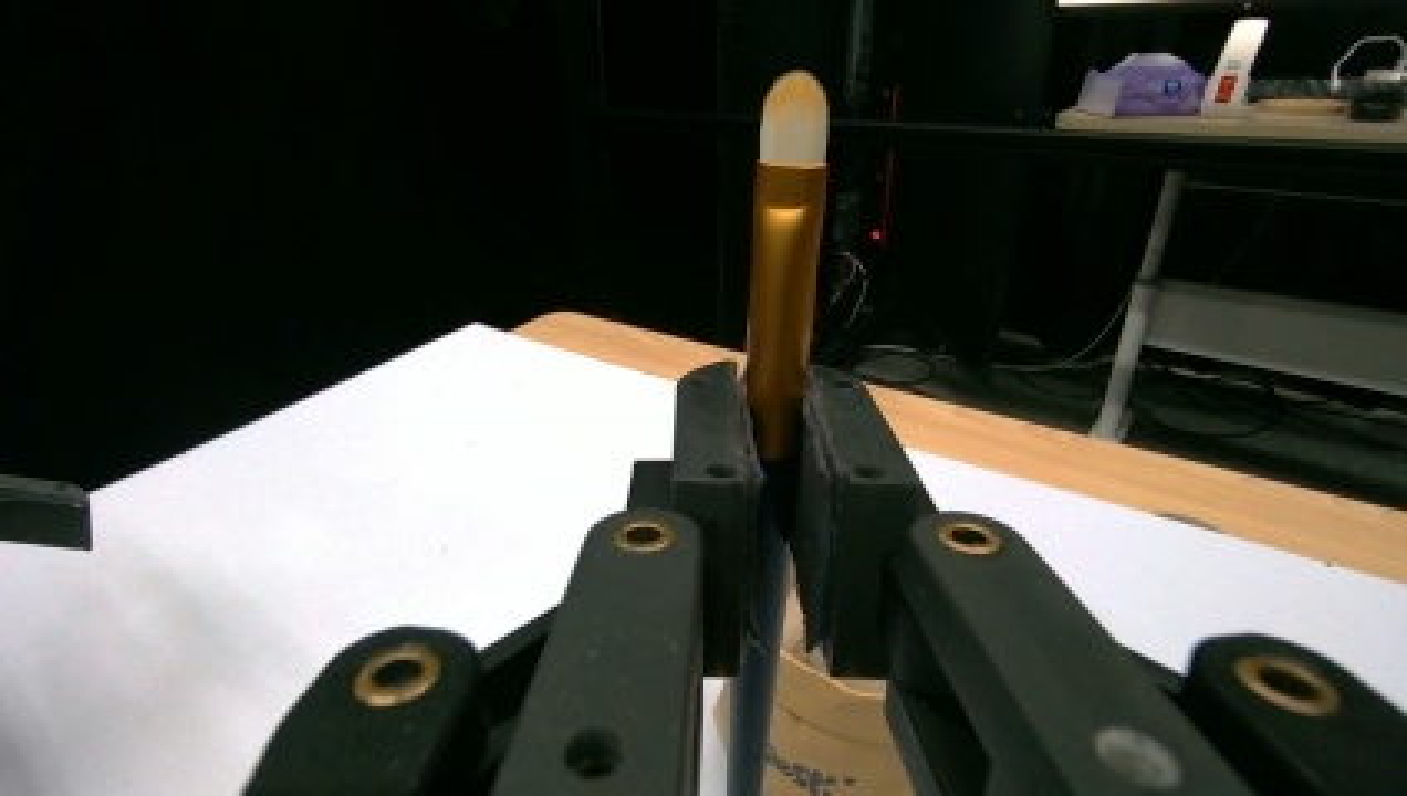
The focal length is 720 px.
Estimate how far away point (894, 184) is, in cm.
191.3
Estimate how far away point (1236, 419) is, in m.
1.722
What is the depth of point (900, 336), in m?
2.013
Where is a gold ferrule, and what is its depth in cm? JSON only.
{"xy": [788, 194], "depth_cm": 8.8}
